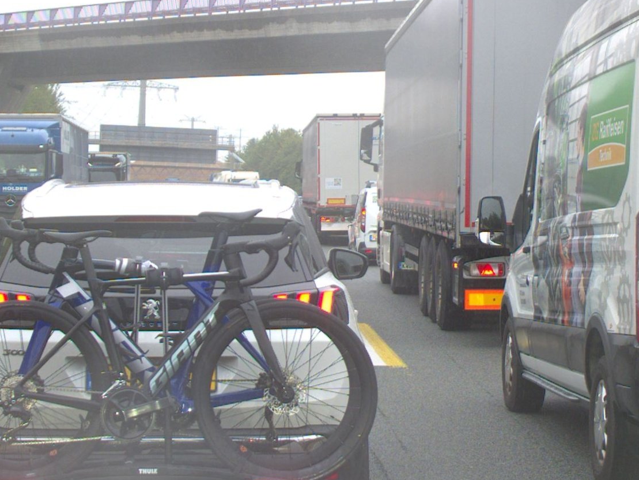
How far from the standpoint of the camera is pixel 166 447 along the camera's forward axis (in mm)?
7114

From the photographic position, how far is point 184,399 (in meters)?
7.20

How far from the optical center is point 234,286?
23.8 ft

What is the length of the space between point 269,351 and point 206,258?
0.41m

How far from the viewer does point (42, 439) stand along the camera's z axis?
285 inches

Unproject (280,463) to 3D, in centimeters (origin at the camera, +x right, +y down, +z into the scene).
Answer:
(-14, 80, 709)

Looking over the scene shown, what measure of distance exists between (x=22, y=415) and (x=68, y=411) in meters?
0.16

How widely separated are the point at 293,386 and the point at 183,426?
43cm

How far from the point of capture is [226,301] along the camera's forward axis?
725cm

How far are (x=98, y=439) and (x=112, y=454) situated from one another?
0.09 meters

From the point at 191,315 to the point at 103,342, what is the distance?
346 millimetres

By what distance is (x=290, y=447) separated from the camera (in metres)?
7.36

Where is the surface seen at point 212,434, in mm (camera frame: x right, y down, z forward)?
(-388, 697, 7142)

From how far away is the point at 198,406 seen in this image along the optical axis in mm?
7169

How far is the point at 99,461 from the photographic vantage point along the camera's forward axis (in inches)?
282

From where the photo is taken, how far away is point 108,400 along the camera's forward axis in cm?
739

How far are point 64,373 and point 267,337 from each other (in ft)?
3.09

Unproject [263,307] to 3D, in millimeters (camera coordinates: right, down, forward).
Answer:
(-208, 246, 7236)
